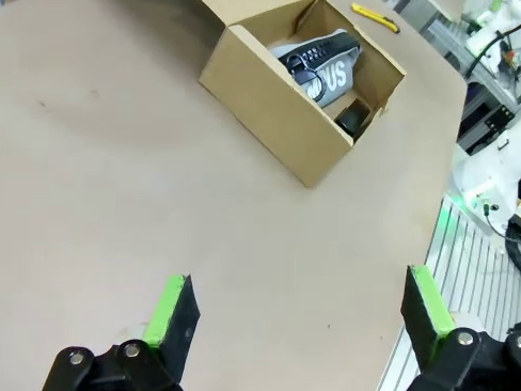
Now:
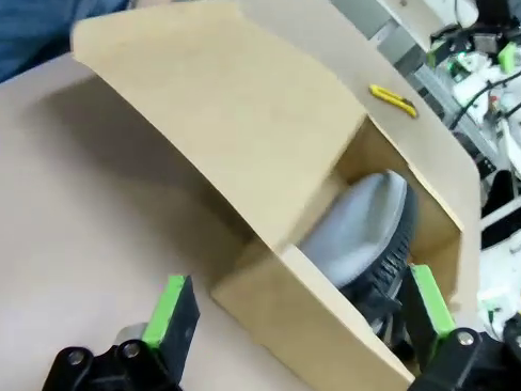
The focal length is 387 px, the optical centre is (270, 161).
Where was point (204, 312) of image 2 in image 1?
[198, 91]
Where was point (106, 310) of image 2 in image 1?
[135, 78]
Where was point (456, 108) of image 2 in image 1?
[470, 59]
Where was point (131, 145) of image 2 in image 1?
[160, 11]
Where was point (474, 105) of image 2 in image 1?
[487, 55]
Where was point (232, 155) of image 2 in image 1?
out of view
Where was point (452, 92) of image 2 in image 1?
[465, 44]
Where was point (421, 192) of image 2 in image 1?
[371, 50]
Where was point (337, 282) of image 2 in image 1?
[277, 57]
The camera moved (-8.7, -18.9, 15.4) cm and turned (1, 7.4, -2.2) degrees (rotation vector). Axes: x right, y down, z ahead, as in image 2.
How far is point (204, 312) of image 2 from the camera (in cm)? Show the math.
Match in image 1: (198, 91)
Lens distortion: too large to triangulate
Estimated depth ≈ 26.8 cm
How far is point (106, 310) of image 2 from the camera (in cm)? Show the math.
Match in image 1: (135, 78)
Lens distortion: too large to triangulate
Estimated depth ≈ 22.6 cm
